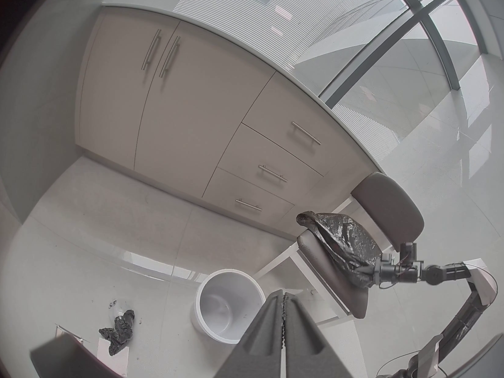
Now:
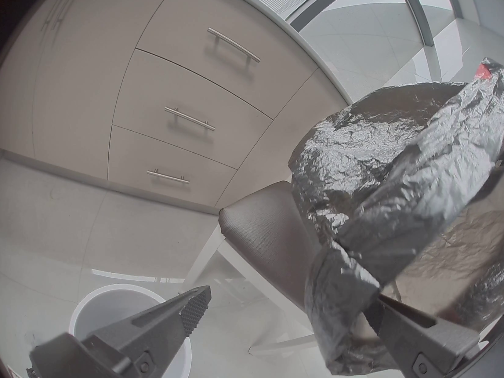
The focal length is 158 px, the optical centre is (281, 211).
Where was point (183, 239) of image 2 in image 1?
[248, 247]
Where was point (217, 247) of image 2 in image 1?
[289, 256]
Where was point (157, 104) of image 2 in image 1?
[252, 161]
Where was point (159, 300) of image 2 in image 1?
[252, 280]
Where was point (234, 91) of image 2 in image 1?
[302, 159]
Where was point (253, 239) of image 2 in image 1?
[313, 252]
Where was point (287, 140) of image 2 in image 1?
[331, 189]
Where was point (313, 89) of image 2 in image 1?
[351, 158]
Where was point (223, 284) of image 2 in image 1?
[272, 283]
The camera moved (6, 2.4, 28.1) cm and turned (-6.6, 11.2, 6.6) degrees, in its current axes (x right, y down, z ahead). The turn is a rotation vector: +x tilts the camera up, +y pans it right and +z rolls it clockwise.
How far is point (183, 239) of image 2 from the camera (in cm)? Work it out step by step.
In image 1: (248, 247)
Lens distortion: too large to triangulate
Estimated depth ≈ 59.7 cm
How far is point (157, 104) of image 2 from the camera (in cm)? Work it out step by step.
In image 1: (252, 161)
Lens distortion: too large to triangulate
Estimated depth ≈ 30.1 cm
